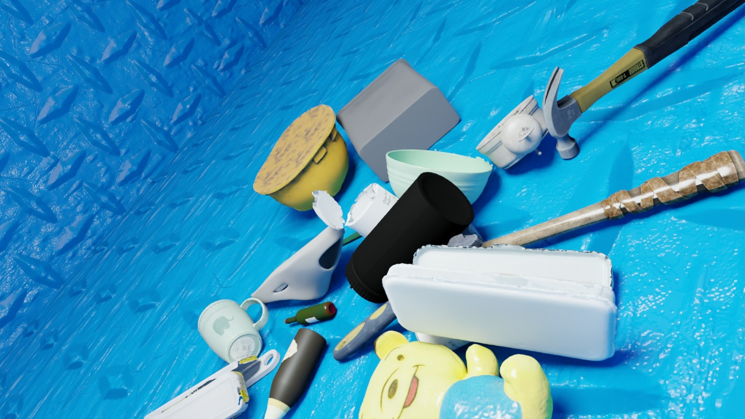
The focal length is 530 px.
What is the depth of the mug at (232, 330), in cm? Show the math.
Edges: (197, 322), (266, 322)
Actual size across the line of sight ≈ 11.6 cm
Size in pixels = 266 − 197 = 69 px
Depth = focal length × actual size ÷ size in pixels = 530 × 11.6 ÷ 69 = 89.1 cm
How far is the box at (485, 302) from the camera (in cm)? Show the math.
Edges: (385, 290), (617, 308)
Actual size across the line of sight ≈ 23.1 cm
Size in pixels = √((617 − 385)² + (308 − 290)²) = 233 px
Depth = focal length × actual size ÷ size in pixels = 530 × 23.1 ÷ 233 = 52.5 cm
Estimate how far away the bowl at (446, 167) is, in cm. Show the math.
Edges: (386, 166), (490, 175)
Actual size across the line of sight ≈ 14.9 cm
Size in pixels = √((490 − 386)² + (175 − 166)²) = 104 px
Depth = focal length × actual size ÷ size in pixels = 530 × 14.9 ÷ 104 = 75.9 cm
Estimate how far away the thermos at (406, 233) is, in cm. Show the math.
Edges: (354, 290), (457, 187)
Actual size across the line of sight ≈ 19.2 cm
Size in pixels = √((457 − 354)² + (290 − 187)²) = 146 px
Depth = focal length × actual size ÷ size in pixels = 530 × 19.2 ÷ 146 = 69.7 cm
